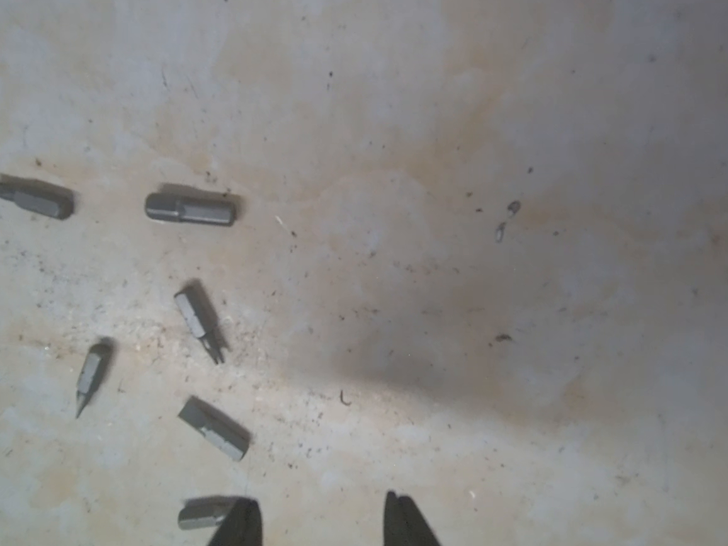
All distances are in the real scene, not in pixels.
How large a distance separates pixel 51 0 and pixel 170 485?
5.70 inches

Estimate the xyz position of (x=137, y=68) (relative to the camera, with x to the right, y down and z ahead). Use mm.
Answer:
(-63, -53, 111)

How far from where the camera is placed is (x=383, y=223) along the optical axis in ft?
0.40

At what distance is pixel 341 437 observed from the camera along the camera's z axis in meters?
0.14

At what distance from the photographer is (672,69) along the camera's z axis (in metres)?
0.12

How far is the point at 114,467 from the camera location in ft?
0.47

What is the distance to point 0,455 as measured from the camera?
0.463 ft

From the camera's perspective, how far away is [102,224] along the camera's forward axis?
12.1 centimetres

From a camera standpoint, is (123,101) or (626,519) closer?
(123,101)

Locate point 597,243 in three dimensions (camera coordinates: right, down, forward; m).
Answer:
(0.064, -0.008, 0.125)

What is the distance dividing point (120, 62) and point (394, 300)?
0.10 meters

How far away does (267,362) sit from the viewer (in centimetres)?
13.3

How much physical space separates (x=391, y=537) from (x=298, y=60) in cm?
10.8

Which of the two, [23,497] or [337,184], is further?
[23,497]

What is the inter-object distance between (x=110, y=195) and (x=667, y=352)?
0.558 ft

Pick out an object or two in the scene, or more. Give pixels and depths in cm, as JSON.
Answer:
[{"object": "desktop", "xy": [579, 125], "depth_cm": 11.7}]

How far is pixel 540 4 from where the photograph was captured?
0.360 feet
